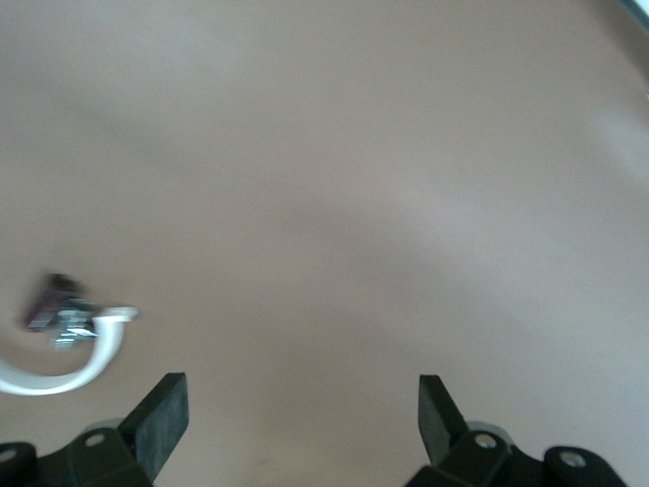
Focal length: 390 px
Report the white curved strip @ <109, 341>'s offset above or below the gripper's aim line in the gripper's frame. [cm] 6.5 cm down.
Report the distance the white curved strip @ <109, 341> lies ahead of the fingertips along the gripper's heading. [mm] 265 mm.
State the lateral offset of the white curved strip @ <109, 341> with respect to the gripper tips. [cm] 23.3 cm left.
